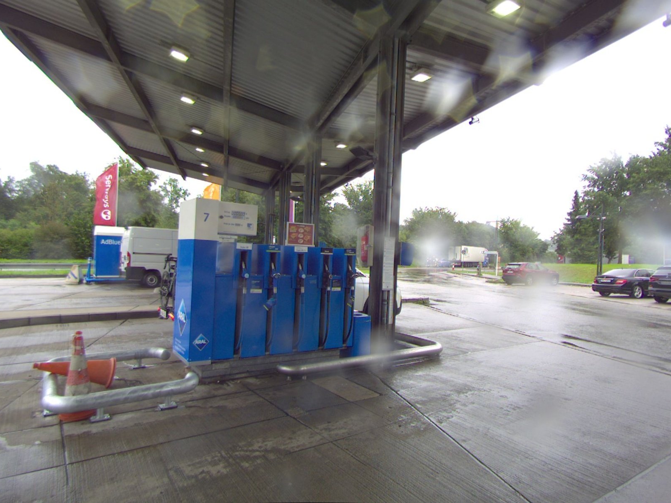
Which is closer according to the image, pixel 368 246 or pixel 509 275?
pixel 368 246

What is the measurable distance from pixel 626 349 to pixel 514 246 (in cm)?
7801

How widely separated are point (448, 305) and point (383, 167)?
7.36 meters

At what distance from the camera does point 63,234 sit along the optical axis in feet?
122

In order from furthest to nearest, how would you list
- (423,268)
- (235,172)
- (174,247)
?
1. (423,268)
2. (235,172)
3. (174,247)

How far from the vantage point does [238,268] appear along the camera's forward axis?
187 inches

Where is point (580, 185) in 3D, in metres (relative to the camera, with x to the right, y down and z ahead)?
(30.88, -8.08, 54.10)

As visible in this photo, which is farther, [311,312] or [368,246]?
[368,246]

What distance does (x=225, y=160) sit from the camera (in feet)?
64.0

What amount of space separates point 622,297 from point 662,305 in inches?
136

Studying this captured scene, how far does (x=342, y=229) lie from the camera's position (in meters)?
59.5

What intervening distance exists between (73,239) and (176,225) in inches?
1626

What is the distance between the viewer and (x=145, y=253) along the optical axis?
1666cm

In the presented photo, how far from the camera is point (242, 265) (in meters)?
4.76

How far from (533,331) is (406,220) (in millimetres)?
70507

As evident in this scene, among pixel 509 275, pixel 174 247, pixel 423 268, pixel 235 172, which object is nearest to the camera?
pixel 174 247

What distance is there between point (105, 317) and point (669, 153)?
57.7 metres

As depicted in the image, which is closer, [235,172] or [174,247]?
[174,247]

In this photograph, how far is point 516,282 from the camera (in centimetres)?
2852

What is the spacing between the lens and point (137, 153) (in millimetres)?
19416

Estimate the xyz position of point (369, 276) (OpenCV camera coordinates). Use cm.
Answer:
(52, 37, 644)

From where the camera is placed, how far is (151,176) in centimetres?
4378

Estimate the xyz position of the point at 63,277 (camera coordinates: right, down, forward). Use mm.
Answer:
(-11960, 1083, 17491)
